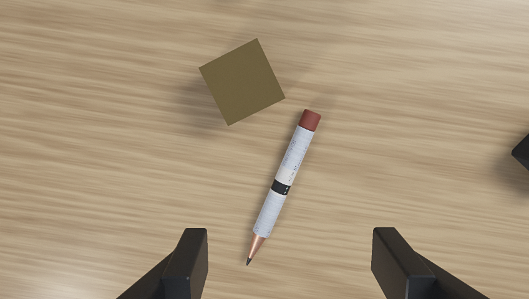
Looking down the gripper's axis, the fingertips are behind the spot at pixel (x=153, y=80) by 18.4 cm.
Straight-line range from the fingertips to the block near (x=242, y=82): 15.0 cm.
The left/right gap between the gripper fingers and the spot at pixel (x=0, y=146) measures 23.3 cm left.
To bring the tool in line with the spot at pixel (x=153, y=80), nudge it left.
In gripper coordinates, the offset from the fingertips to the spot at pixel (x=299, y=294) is 2.2 cm right, 12.9 cm down and 17.5 cm forward.
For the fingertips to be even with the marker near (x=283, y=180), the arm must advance 16.3 cm.
